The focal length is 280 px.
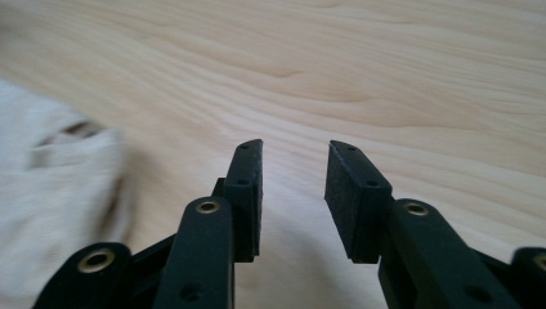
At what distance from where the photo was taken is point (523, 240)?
12.2 centimetres

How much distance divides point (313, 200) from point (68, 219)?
11.6cm

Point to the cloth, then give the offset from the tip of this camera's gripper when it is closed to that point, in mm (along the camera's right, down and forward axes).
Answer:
[57,193], offset (-115, 13, 24)

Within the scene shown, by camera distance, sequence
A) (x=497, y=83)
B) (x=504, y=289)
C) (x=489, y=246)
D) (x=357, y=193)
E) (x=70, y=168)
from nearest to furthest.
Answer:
1. (x=504, y=289)
2. (x=357, y=193)
3. (x=489, y=246)
4. (x=70, y=168)
5. (x=497, y=83)

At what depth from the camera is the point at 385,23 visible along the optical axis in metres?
0.23

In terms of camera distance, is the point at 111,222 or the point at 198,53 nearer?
the point at 111,222

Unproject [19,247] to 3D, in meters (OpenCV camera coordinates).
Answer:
(-0.113, 0.042, 0.124)

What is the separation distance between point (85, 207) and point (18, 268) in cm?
3.4

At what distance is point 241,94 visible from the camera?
0.18 meters

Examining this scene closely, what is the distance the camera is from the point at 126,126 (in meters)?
0.17

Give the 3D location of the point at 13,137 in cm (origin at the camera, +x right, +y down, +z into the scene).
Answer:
(-14.9, -1.0, 16.0)

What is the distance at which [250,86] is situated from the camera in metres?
0.19

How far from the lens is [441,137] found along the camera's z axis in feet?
0.52

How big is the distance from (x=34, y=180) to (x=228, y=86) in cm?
12.0

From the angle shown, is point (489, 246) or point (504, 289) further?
point (489, 246)

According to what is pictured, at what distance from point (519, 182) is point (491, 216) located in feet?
0.10

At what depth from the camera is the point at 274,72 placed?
0.20 metres

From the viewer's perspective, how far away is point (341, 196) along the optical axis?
0.290 feet
